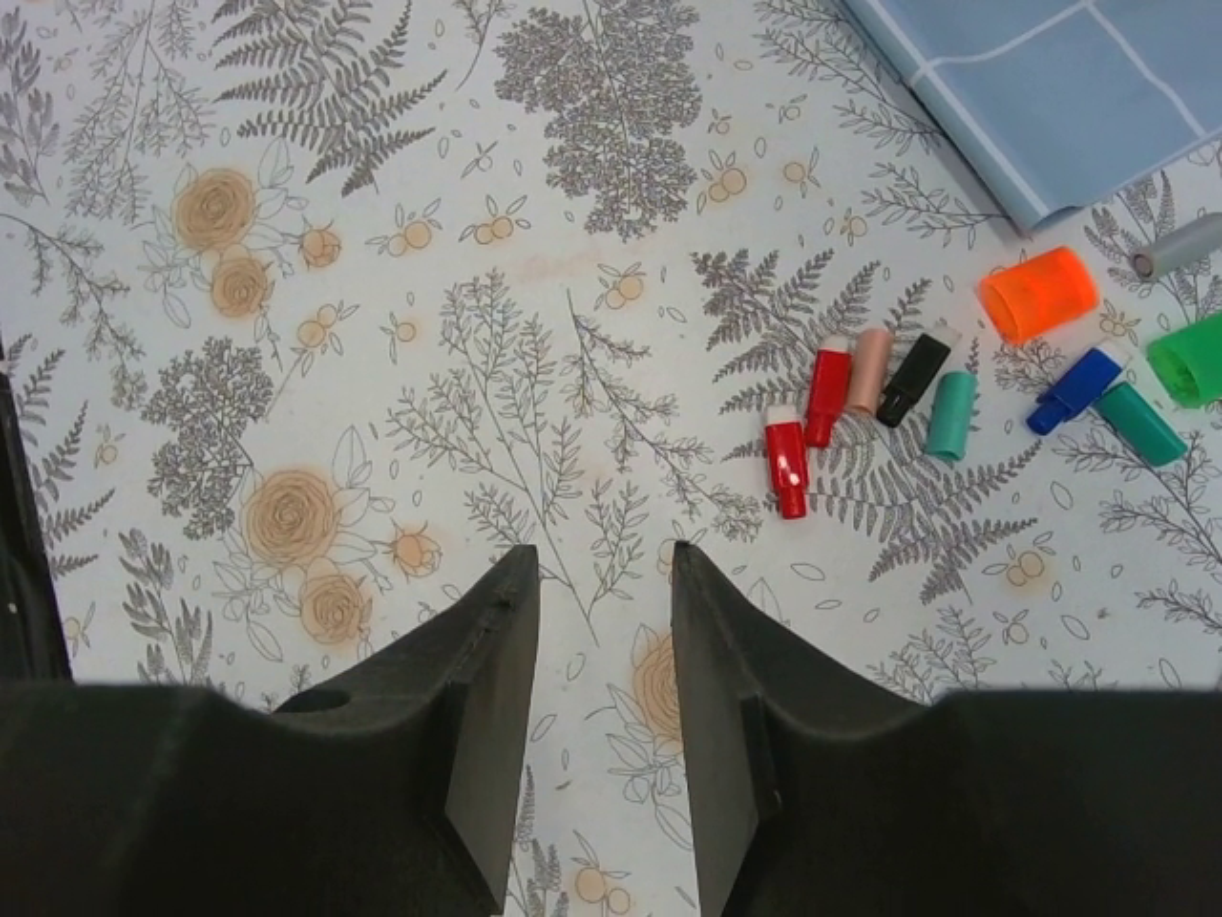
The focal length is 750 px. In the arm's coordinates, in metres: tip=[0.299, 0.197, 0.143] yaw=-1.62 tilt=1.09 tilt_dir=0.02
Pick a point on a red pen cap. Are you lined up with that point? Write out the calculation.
Red pen cap: at (833, 363)
Spot straight below the gripper: (653, 594)
Gap right in the picture ≈ 0.066 m
Gap up in the picture ≈ 0.080 m
Picture right, in the arm's axes = (cos(yaw), sin(yaw)) = (cos(-1.62), sin(-1.62)) = (-0.049, -0.999)
Picture up, in the arm's axes = (-sin(yaw), cos(yaw)) = (0.999, -0.049)
Move = gap right × picture right + gap up × picture up = 0.066 × (-0.049, -0.999) + 0.080 × (0.999, -0.049) = (0.077, -0.070) m
Goal = tip + move = (0.299, 0.197) + (0.077, -0.070) = (0.376, 0.127) m
Length of the move = √(0.077² + (-0.070)²) = 0.104 m
Lined up (within 0.02 m)? 0.104 ≥ 0.02, so no
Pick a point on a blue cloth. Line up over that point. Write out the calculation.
Blue cloth: at (1066, 100)
Spot straight below the gripper: (653, 594)
Gap right in the picture ≈ 0.159 m
Gap up in the picture ≈ 0.184 m
Picture right, in the arm's axes = (cos(yaw), sin(yaw)) = (cos(-1.62), sin(-1.62)) = (-0.049, -0.999)
Picture up, in the arm's axes = (-sin(yaw), cos(yaw)) = (0.999, -0.049)
Move = gap right × picture right + gap up × picture up = 0.159 × (-0.049, -0.999) + 0.184 × (0.999, -0.049) = (0.176, -0.168) m
Goal = tip + move = (0.299, 0.197) + (0.176, -0.168) = (0.475, 0.029) m
Length of the move = √(0.176² + (-0.168)²) = 0.243 m
Lined up before the move (within 0.02 m)? 0.243 ≥ 0.02, so no
